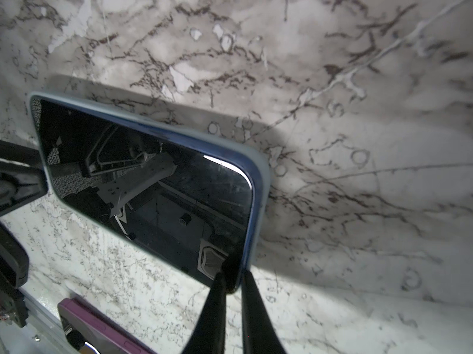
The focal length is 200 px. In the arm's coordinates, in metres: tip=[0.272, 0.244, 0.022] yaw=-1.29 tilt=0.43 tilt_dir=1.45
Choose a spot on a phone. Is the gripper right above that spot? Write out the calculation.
Phone: at (172, 186)
Spot straight below the gripper: (242, 263)
Gap right in the image: about -0.036 m
Gap up in the image: about 0.038 m
Image right, in the arm's axes = (cos(yaw), sin(yaw)) = (cos(-1.29), sin(-1.29)) = (0.277, -0.961)
Image up, in the arm's axes = (-sin(yaw), cos(yaw)) = (0.961, 0.277)
Move = gap right * image right + gap up * image up = -0.036 * (0.277, -0.961) + 0.038 * (0.961, 0.277) = (0.027, 0.045) m
Target = tip + move = (0.272, 0.244) + (0.027, 0.045) = (0.299, 0.289) m
Distance to move = sqrt(0.027^2 + 0.045^2) = 0.052 m
Lined up (within 0.02 m)? 0.052 >= 0.02, so no
